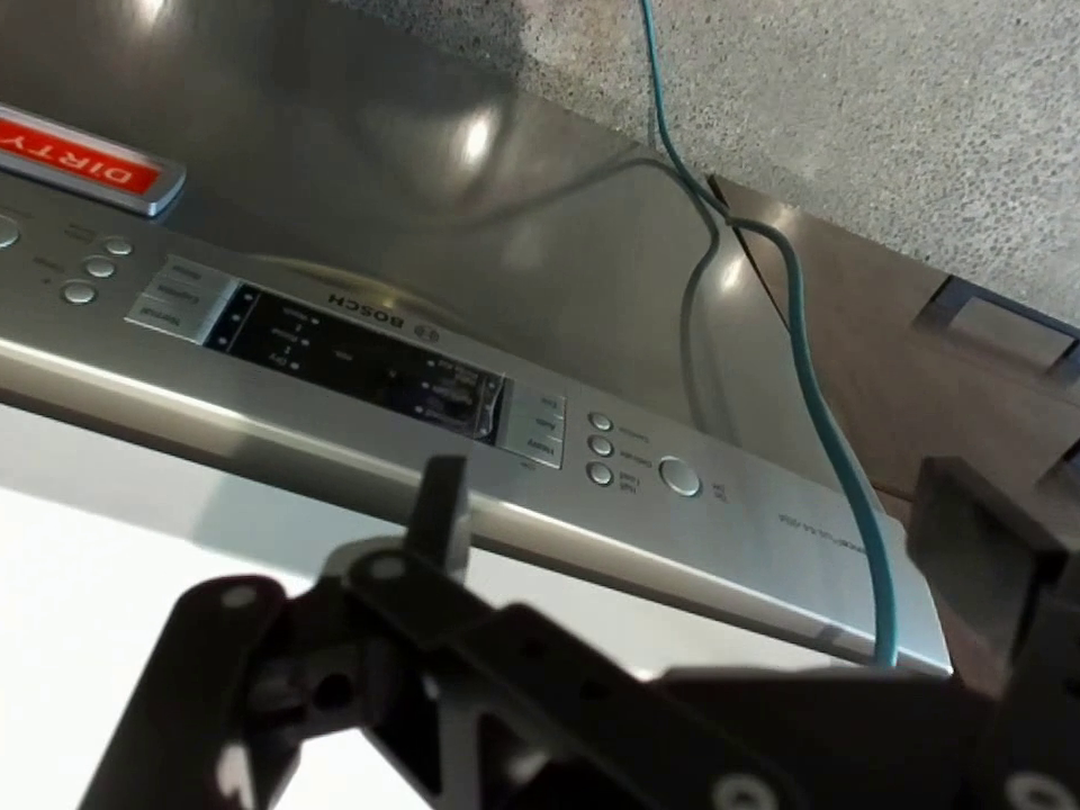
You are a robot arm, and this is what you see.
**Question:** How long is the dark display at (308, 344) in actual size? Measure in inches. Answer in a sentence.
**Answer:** At full length, the dark display at (308, 344) measures close to 4.6in.

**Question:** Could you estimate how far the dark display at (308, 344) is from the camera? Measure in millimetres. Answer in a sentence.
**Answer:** In camera coordinates, the dark display at (308, 344) has a depth of 340mm.

